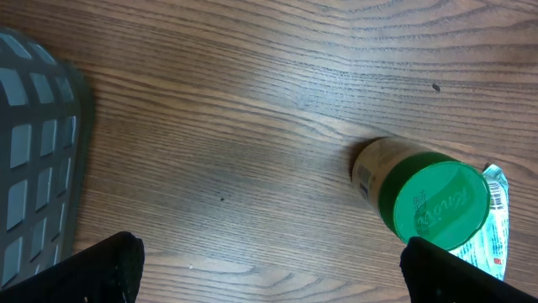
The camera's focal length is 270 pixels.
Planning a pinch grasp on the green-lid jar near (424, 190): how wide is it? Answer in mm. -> 62
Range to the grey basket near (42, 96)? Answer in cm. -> 15.5
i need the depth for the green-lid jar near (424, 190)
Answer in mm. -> 175
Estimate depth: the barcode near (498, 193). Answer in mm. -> 255
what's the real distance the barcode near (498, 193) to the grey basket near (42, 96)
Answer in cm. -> 36.6
